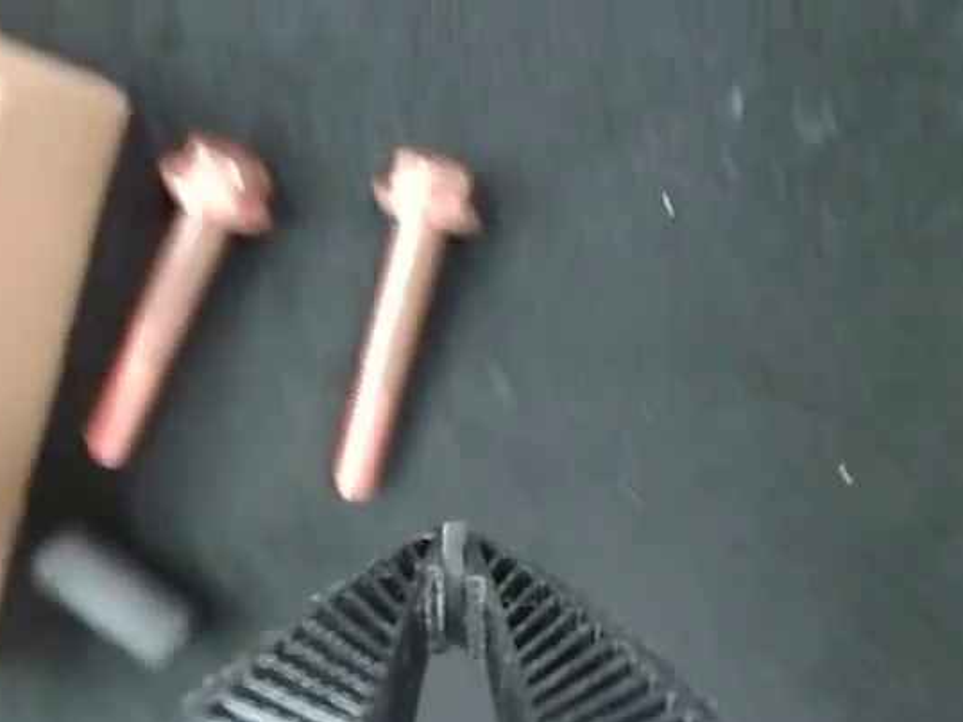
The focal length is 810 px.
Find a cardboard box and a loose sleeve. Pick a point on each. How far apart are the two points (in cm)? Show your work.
Cardboard box: pixel (18, 305), depth ≈ 15.9 cm
Loose sleeve: pixel (110, 597), depth ≈ 18.3 cm
Difference in the image plane ≈ 6.2 cm
Depth difference = 18.3 - 15.9 = 2.4 cm
Distance = √(difference in the image plane² + depth difference²) = √(6.2² + 2.4²) = 6.6 cm
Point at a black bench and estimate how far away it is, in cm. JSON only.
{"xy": [779, 269], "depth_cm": 15.8}
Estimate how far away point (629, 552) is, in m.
0.179
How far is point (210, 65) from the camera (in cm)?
15.2
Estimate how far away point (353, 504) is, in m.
0.180
